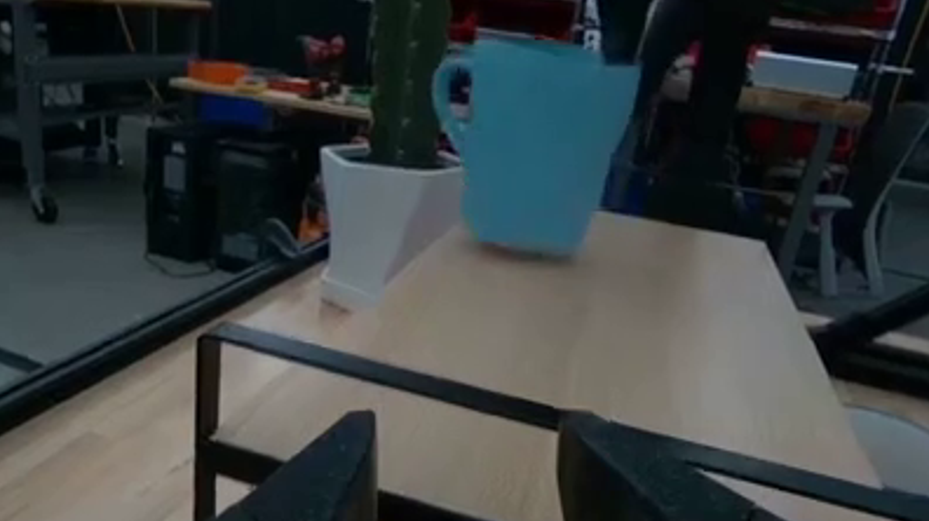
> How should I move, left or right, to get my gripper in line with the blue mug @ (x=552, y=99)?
right
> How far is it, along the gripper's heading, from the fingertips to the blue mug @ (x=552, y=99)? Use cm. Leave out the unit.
30.3
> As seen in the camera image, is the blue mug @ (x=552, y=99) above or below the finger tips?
above
